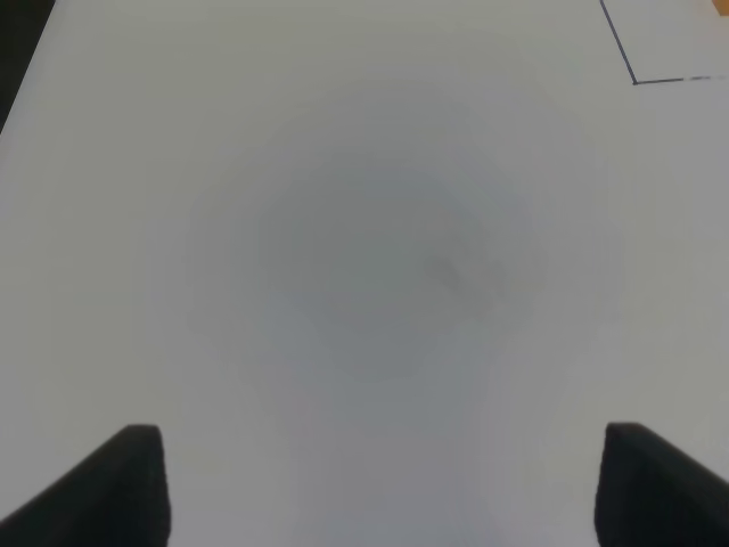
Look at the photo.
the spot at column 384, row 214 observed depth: 434 millimeters.
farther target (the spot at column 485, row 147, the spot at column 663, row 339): The spot at column 485, row 147.
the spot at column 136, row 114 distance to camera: 497 millimeters.
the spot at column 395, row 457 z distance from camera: 340 millimeters.
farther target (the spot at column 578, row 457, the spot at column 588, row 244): The spot at column 588, row 244.
